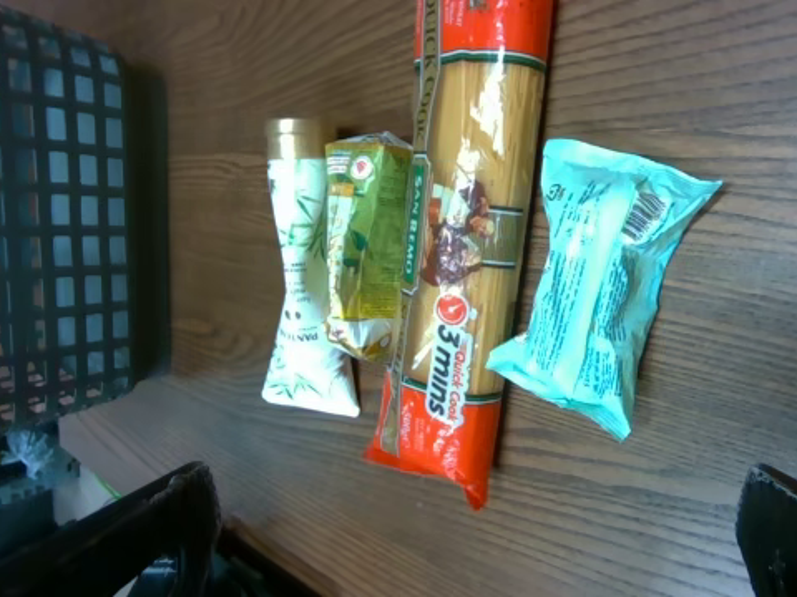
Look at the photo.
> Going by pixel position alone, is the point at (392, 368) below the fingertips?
nope
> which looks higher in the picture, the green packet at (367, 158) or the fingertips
the green packet at (367, 158)
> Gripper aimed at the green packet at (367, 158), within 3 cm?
nope
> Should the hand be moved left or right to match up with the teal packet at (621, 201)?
right
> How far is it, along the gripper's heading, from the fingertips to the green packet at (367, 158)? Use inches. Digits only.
9.9
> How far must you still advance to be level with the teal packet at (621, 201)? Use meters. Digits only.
0.167
